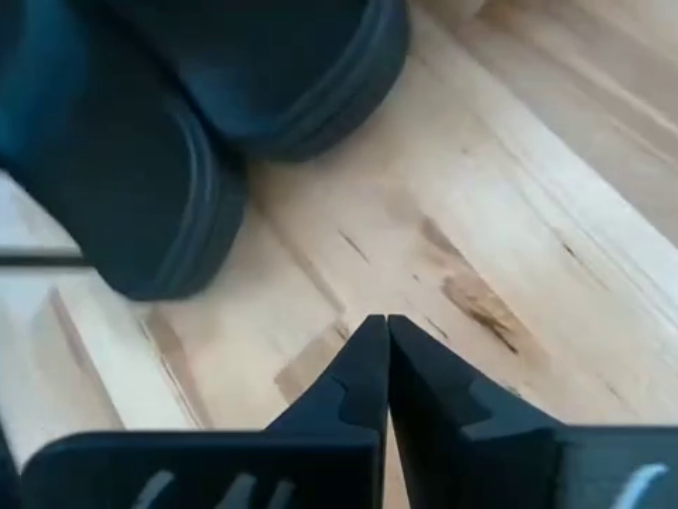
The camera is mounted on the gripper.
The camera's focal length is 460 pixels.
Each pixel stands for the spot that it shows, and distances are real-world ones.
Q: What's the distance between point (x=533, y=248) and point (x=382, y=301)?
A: Approx. 5.2 centimeters.
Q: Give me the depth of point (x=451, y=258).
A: Approx. 14.8 centimeters.
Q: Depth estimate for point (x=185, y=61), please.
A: Approx. 16.5 centimeters.
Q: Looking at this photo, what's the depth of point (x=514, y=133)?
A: Approx. 13.9 centimeters.
